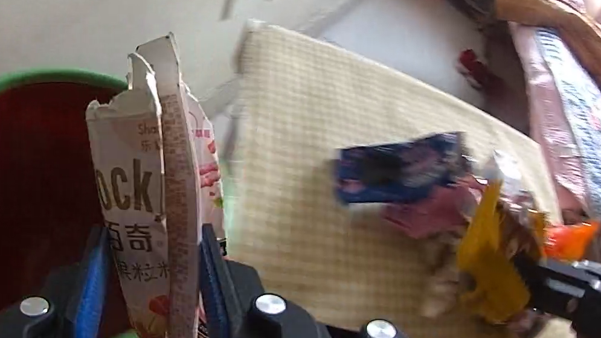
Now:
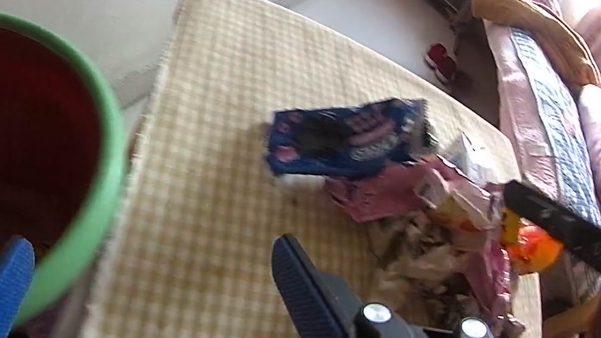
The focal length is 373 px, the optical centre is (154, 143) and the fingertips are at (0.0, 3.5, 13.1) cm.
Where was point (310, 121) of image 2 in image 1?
[370, 156]
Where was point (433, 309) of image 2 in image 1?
[476, 306]
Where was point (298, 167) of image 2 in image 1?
[363, 197]
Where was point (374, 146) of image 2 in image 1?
[423, 174]
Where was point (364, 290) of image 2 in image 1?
[420, 295]
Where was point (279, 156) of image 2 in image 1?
[347, 188]
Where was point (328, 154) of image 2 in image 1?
[387, 183]
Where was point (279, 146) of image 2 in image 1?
[346, 179]
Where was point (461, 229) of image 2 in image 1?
[495, 237]
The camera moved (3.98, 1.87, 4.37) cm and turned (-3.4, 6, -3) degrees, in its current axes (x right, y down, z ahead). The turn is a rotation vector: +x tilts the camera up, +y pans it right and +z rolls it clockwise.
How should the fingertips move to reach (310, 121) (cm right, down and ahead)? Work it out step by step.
Match in image 1: (370, 156)
Lens distortion: too large to triangulate
Estimated depth ≈ 25.4 cm
Right of the camera ≈ 11.3 cm
Down from the camera ≈ -1.6 cm
From the fingertips = (right, down, depth) − fingertips = (11.3, -1.6, 25.4) − (0.0, 3.5, 13.1) = (11.3, -5.1, 12.3) cm
Between the fingers? no
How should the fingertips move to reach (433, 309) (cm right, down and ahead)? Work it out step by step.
Match in image 1: (476, 306)
Lens distortion: too large to triangulate
Estimated depth ≈ 18.9 cm
Right of the camera ≈ 19.9 cm
Down from the camera ≈ 11.9 cm
From the fingertips = (right, down, depth) − fingertips = (19.9, 11.9, 18.9) − (0.0, 3.5, 13.1) = (19.9, 8.4, 5.8) cm
Between the fingers? no
